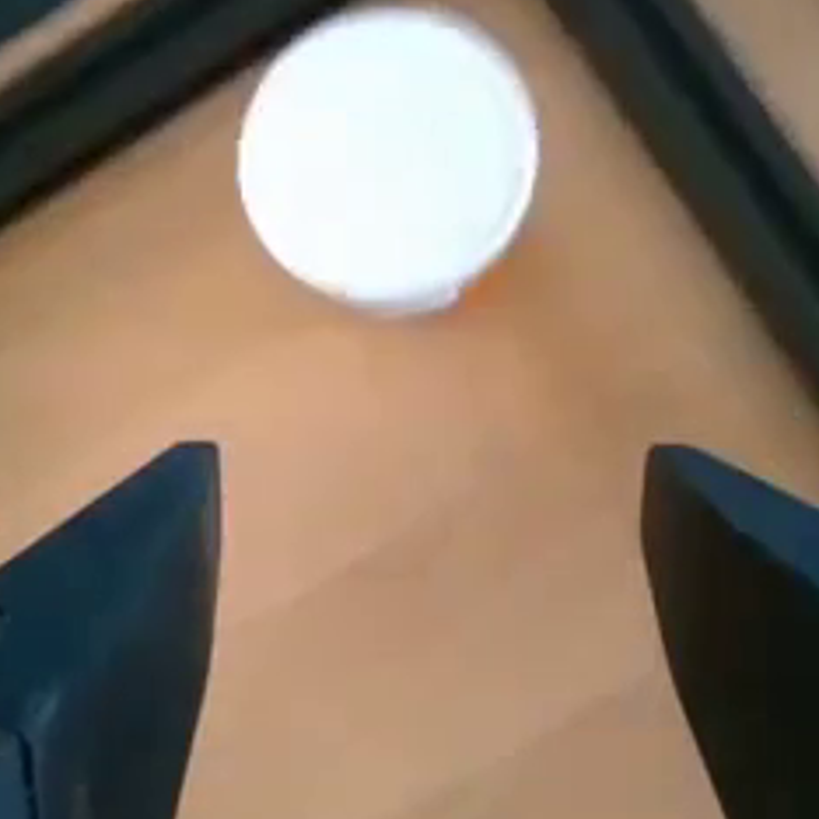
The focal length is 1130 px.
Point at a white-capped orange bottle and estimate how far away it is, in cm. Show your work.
Pixel: (390, 162)
Endpoints: (239, 159), (537, 159)
Apparent size = 537 − 239 = 298 px
Physical size ≈ 4.5 cm
Distance = focal length × physical size / apparent size = 1130 × 4.5 / 298 = 17.1 cm
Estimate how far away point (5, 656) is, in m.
0.063
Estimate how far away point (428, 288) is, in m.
0.169
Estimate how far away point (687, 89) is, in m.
0.213
